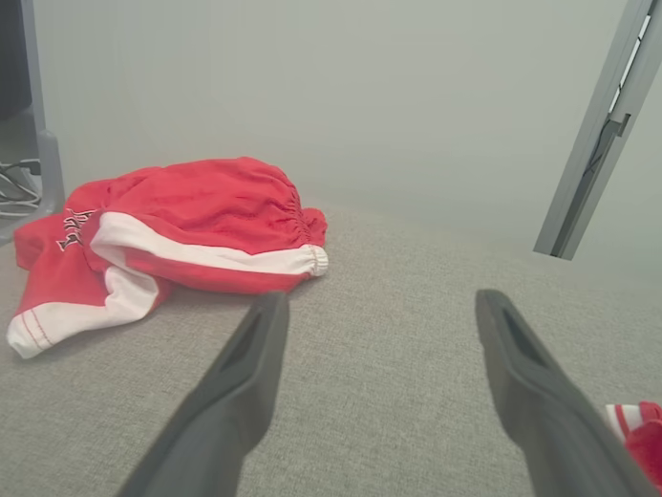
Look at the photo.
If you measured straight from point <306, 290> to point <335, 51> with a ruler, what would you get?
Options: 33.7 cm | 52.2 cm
52.2 cm

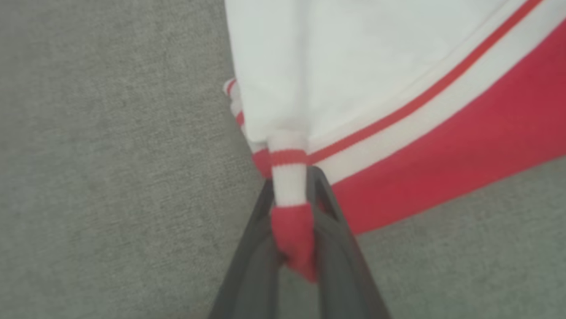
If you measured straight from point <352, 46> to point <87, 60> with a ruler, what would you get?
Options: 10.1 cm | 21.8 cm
10.1 cm

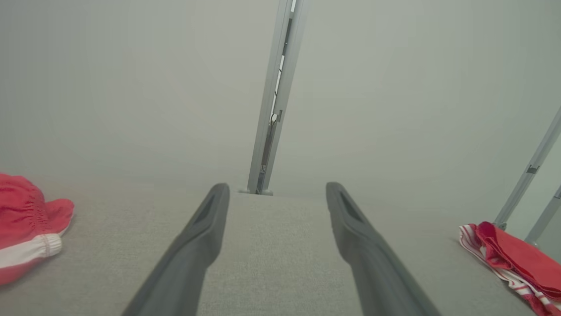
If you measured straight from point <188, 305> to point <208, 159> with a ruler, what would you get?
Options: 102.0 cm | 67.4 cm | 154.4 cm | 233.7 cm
67.4 cm

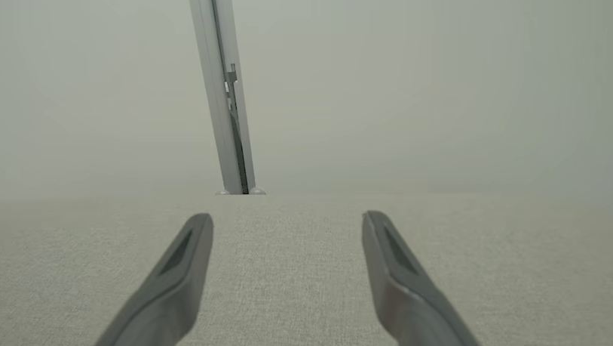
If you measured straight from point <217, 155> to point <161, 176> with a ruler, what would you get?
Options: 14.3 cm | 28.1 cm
14.3 cm

